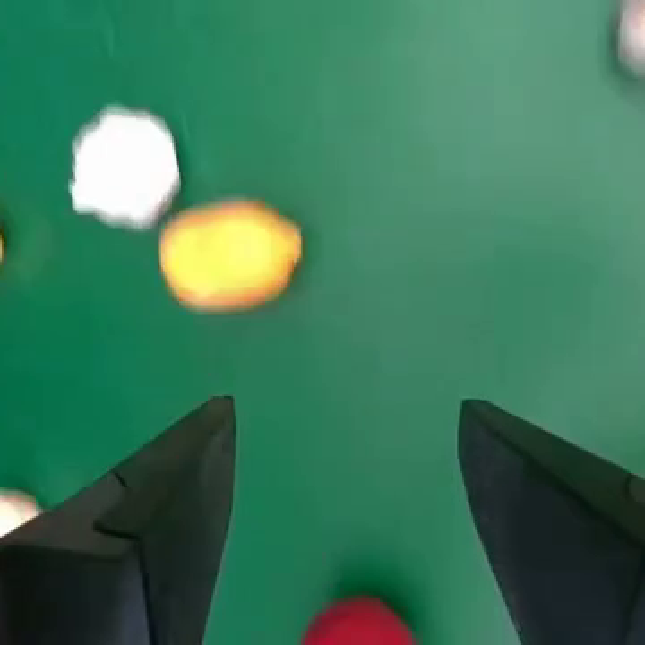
(1) Left or right: where is the red fruit at pixel (362, 619) relative to the jaws?
Solution: right
(2) How far is the yellow fruit at pixel (228, 244) beyond where the jaws currently end, along the gripper axis, in m? A rough figure will do. Number only.
Solution: 0.19
(3) Vertical misalignment, gripper frame, to the red fruit at pixel (362, 619): how much and which way, in m? A rough figure will do. Number only. Count down as positive.
Solution: 0.21
(4) Please say if the yellow fruit at pixel (228, 244) is on the left or right of the tool.
Solution: left
(5) How far past the fingertips, in the pointing direction, is the red fruit at pixel (362, 619), in m? A rough figure will do. Number only.
Solution: 0.15
